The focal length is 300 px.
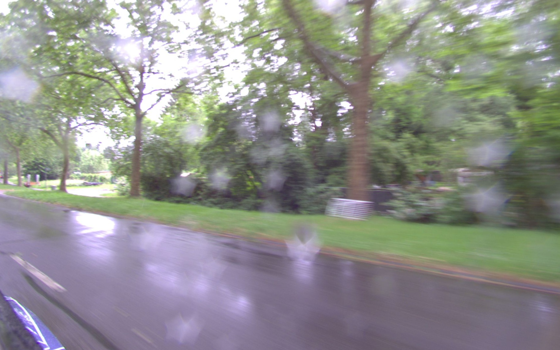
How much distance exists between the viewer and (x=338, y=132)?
66.8ft

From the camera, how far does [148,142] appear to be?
25478 mm

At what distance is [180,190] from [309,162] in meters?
13.4

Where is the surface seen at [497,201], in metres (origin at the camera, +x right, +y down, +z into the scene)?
(7.84, 0.92, 11.11)

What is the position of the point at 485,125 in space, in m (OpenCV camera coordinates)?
(15.73, -3.69, 23.53)

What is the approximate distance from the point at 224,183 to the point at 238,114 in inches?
211

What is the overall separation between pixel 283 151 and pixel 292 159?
77cm

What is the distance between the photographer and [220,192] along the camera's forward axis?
23.1m

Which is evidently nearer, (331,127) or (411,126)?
(331,127)

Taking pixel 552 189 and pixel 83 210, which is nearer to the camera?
pixel 552 189

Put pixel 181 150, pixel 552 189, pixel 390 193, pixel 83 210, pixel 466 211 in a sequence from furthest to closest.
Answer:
pixel 181 150 > pixel 390 193 > pixel 83 210 > pixel 466 211 > pixel 552 189

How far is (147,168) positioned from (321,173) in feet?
58.8

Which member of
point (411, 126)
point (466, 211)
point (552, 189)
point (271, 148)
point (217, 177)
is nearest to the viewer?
point (552, 189)

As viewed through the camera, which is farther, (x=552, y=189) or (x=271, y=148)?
(x=271, y=148)

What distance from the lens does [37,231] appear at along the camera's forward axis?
8323 mm

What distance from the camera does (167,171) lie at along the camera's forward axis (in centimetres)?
2409

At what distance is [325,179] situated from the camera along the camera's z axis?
66.7 feet

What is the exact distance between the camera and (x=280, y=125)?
71.8 feet

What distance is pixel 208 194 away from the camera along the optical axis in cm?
2385

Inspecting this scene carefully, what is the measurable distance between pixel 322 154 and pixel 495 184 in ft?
32.1

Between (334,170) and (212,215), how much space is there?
11685mm

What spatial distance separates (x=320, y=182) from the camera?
20.5 meters

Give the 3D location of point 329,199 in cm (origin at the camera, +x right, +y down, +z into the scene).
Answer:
(276, 133, 1703)
